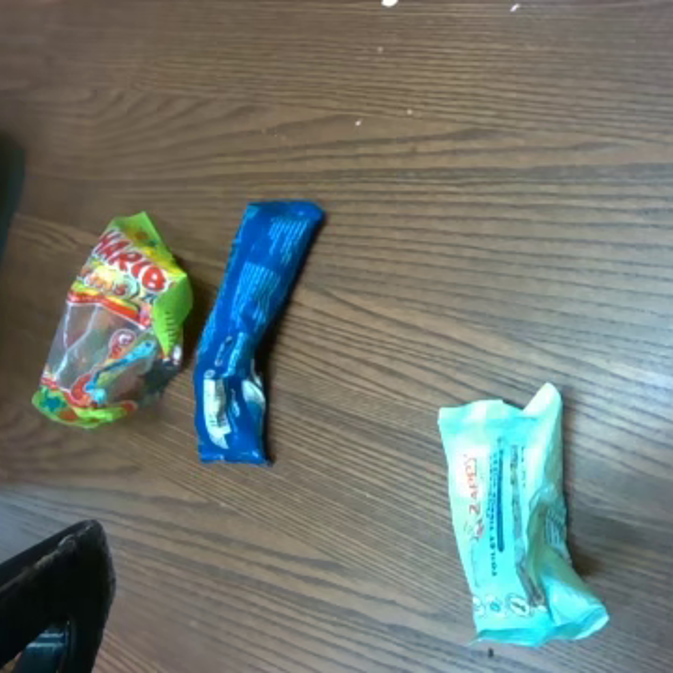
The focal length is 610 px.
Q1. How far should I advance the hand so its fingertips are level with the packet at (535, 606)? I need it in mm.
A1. 130 millimetres.

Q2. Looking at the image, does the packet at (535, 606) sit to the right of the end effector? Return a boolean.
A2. True

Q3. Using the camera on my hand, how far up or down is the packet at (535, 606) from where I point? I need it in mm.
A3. 160 millimetres down.

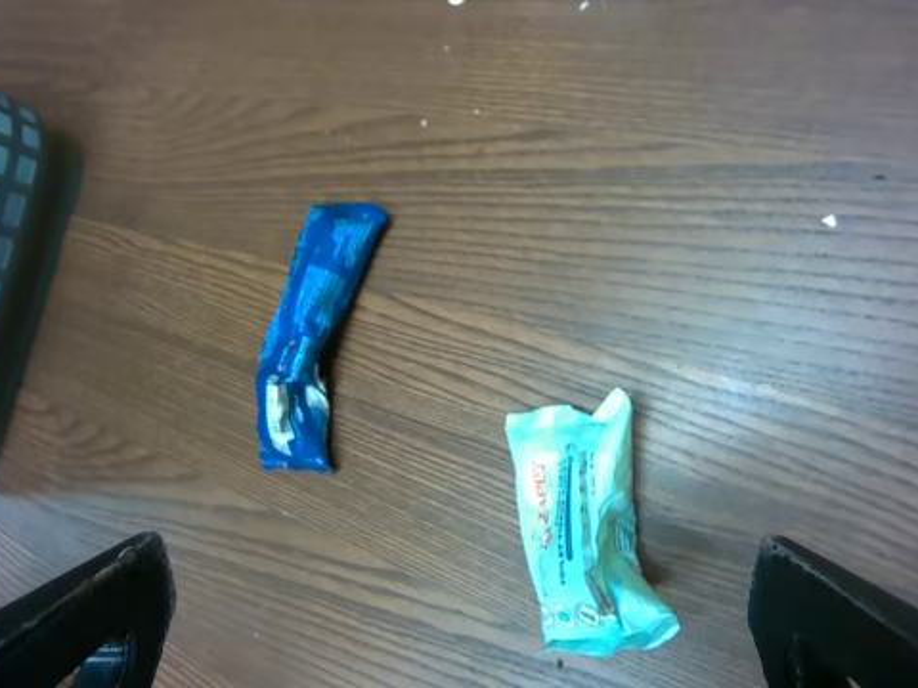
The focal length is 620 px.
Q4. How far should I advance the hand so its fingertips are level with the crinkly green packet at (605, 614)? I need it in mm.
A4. 135 millimetres.

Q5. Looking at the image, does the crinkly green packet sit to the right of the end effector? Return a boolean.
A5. True

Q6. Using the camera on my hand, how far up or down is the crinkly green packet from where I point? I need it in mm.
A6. 161 millimetres down.

